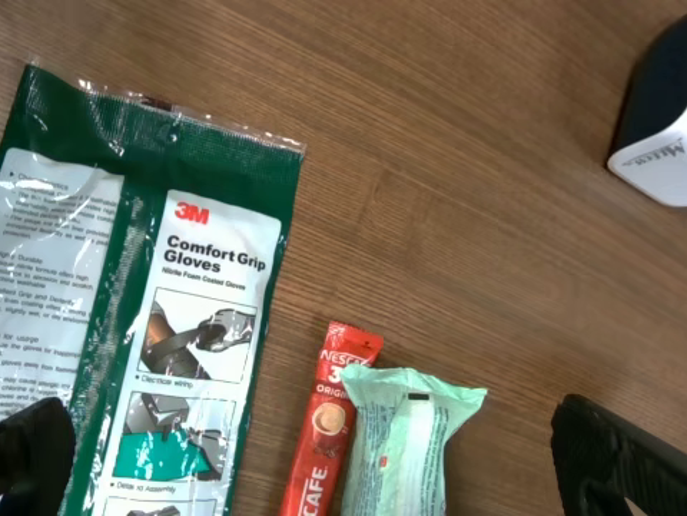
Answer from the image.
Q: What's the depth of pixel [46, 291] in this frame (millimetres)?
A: 192
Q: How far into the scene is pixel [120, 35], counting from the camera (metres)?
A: 0.223
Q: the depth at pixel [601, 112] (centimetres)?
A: 35.0
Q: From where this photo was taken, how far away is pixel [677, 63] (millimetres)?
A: 318
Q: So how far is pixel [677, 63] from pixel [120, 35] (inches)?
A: 13.6
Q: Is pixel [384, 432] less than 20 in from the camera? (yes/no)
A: Yes.
